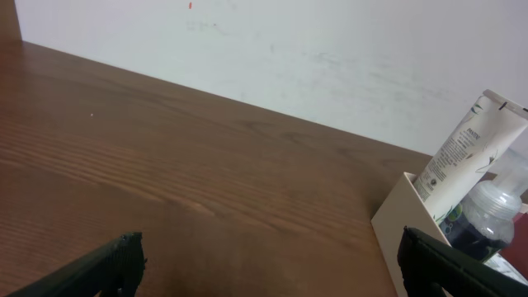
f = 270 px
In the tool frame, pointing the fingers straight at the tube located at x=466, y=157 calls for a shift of 21.4 cm to the right and 5.9 cm down.
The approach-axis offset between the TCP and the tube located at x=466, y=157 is 17.9 cm.
